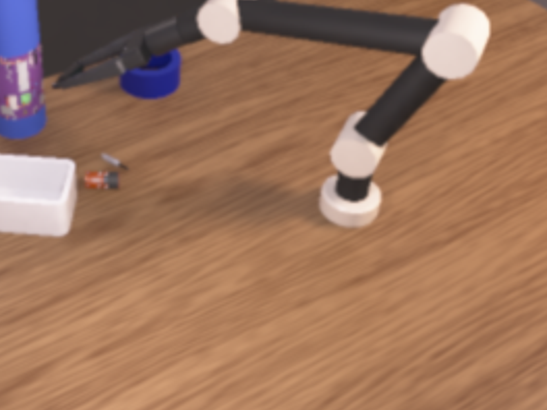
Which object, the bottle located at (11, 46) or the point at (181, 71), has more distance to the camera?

the point at (181, 71)

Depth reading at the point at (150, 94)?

5.0 feet

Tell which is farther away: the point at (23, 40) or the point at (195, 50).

the point at (195, 50)

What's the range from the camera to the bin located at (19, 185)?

4.4 feet

